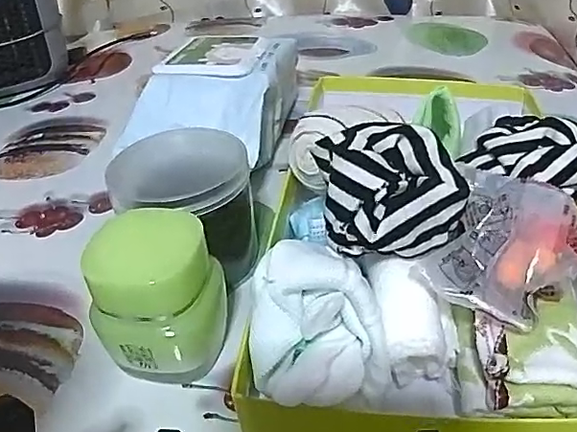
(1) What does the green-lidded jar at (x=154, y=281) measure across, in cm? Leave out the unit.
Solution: 5.5
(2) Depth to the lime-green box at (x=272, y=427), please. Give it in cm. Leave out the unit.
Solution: 21.3
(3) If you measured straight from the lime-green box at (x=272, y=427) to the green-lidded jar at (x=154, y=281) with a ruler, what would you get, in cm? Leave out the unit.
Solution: 6.9
